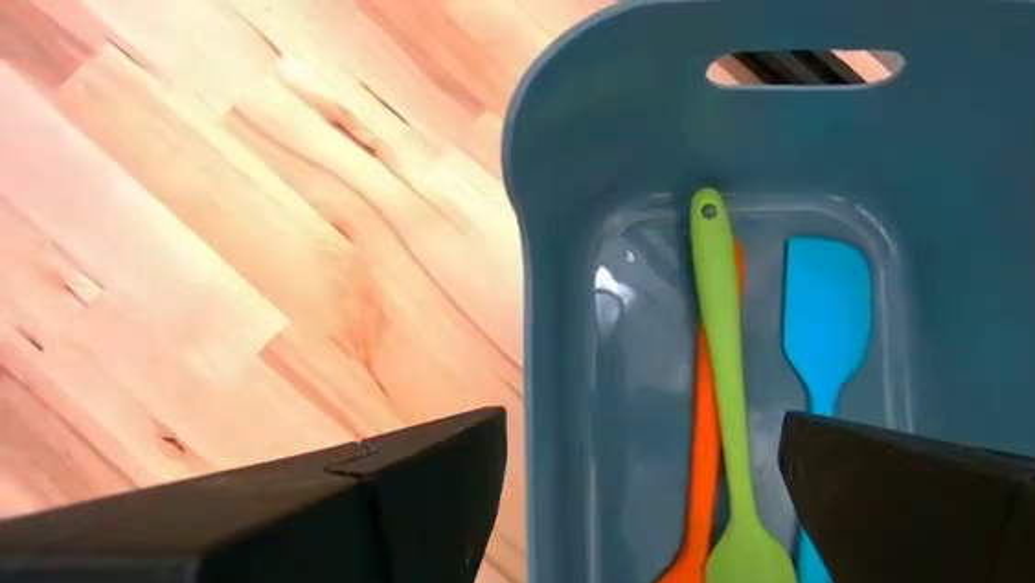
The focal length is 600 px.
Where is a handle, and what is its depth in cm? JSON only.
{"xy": [712, 241], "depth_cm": 25.2}
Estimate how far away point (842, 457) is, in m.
0.090
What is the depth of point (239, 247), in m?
0.265
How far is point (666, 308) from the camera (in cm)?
26.5
